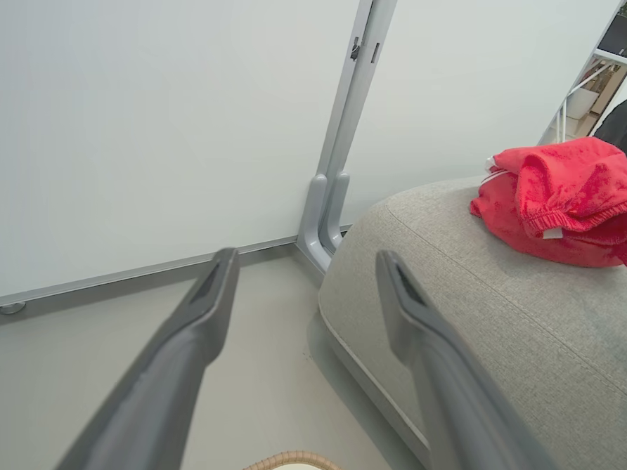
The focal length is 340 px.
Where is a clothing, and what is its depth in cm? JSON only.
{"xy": [566, 202], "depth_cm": 33.3}
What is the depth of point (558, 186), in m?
0.344
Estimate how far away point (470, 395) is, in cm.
6.2
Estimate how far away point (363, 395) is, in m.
0.598
